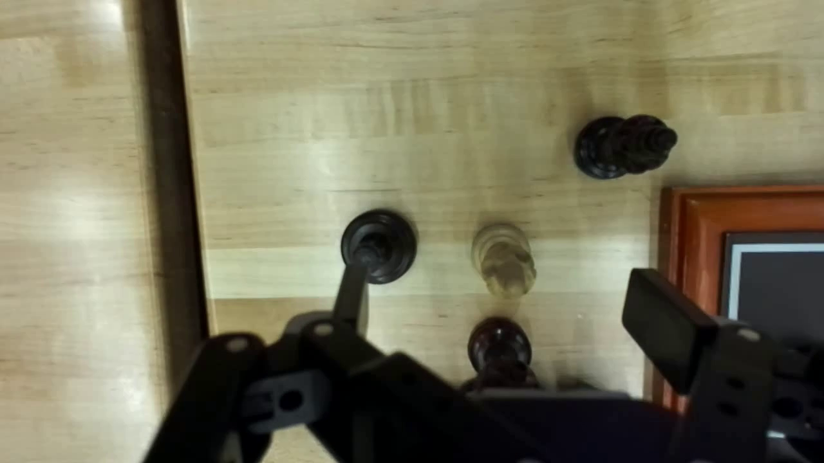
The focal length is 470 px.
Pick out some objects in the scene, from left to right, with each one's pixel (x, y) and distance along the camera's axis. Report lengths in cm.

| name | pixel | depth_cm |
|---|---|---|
| black chess piece | [382, 241] | 21.8 |
| black chess piece | [499, 351] | 21.8 |
| beige chess piece | [501, 253] | 18.0 |
| black chess piece | [608, 148] | 19.1 |
| wooden framed chessboard | [754, 256] | 19.6 |

